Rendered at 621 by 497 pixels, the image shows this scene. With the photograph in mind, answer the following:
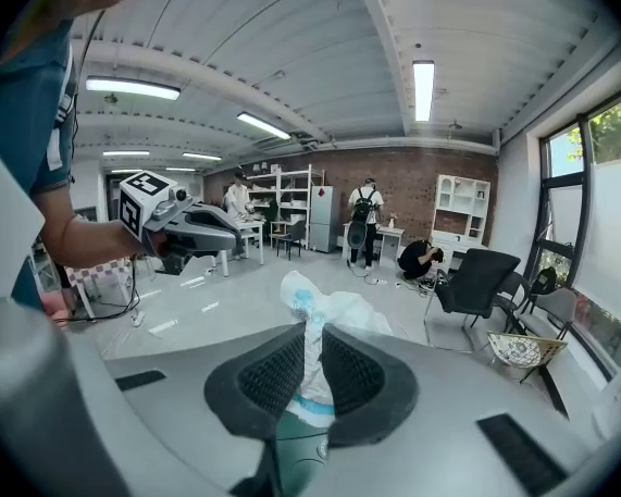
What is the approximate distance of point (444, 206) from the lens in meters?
3.151

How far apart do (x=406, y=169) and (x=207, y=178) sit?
9750 mm

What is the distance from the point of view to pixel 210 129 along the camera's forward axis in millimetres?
3707

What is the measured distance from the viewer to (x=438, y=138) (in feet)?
8.880

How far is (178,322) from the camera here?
5.319 ft

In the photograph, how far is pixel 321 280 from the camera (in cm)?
302.4

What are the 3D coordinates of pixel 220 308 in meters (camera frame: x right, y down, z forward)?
(-1.232, 0.825, 2.028)

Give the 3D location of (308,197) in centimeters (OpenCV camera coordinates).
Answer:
(-6.2, -143.1, 446.3)

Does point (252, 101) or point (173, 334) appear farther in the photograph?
point (252, 101)

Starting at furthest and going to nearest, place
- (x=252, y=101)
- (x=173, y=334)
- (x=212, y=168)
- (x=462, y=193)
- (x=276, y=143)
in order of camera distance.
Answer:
(x=212, y=168), (x=276, y=143), (x=462, y=193), (x=252, y=101), (x=173, y=334)

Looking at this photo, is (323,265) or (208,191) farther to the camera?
(208,191)

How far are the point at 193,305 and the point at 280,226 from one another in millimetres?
3454

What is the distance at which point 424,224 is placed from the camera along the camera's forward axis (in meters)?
3.686

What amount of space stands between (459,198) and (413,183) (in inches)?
46.54

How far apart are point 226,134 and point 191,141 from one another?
1.466m

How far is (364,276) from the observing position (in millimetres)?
3163

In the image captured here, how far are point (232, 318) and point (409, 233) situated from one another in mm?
4328

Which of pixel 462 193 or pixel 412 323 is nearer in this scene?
pixel 412 323

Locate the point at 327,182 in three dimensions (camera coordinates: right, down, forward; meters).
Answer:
(0.538, -2.056, 4.841)

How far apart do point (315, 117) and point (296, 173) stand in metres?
1.621

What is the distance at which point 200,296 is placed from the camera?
222.3 centimetres

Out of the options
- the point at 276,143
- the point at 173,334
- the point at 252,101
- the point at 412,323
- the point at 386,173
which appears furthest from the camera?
the point at 276,143

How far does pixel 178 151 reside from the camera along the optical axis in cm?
493.1
